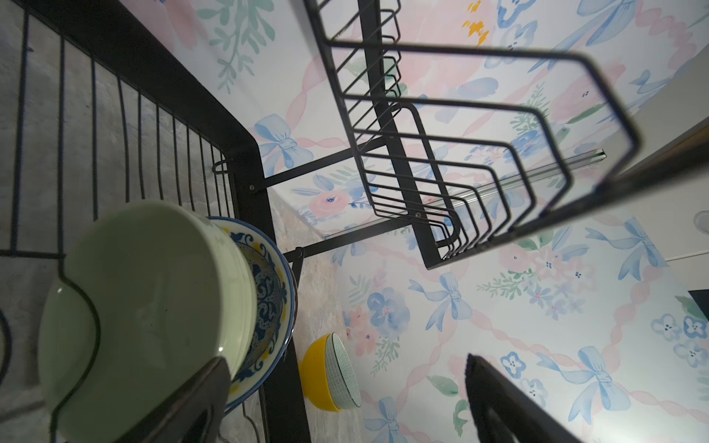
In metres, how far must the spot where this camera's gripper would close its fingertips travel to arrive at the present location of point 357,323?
0.753

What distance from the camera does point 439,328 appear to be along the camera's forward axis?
0.754 m

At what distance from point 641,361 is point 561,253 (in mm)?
289

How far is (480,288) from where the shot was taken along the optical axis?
0.763 metres

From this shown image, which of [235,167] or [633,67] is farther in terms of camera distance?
[633,67]

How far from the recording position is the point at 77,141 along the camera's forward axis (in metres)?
0.174

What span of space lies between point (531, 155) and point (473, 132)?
0.999 feet

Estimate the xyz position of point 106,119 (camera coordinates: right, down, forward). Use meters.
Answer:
(-0.194, -0.080, 0.197)

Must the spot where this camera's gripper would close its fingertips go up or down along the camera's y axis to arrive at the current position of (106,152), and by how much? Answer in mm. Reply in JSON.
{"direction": "up", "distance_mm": 103}

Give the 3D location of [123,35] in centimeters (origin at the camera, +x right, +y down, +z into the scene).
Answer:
(-16.6, -13.1, 18.1)

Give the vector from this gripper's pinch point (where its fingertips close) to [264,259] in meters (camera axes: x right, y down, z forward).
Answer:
(-0.060, -0.028, 0.080)

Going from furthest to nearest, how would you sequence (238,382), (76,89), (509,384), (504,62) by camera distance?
(504,62) > (76,89) > (238,382) > (509,384)

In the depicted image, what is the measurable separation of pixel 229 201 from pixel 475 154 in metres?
0.599

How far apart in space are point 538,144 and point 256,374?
0.842 metres

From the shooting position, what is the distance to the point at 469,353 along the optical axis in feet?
2.350

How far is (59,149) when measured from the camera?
0.160 meters

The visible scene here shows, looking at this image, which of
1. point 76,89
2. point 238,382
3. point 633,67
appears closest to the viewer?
point 238,382

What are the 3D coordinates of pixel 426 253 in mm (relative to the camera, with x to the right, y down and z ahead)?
(79, 27, 253)

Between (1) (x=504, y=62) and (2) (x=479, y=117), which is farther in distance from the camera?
(2) (x=479, y=117)

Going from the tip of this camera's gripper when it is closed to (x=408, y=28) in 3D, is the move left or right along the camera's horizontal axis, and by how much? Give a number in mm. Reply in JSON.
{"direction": "right", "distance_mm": 76}

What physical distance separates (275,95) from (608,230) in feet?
3.176

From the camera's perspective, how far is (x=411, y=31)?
12.73 inches

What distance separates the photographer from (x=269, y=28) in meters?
0.270

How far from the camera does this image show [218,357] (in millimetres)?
91

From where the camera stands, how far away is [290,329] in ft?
0.540

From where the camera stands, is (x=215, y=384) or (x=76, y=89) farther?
(x=76, y=89)

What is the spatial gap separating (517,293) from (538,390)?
23.4cm
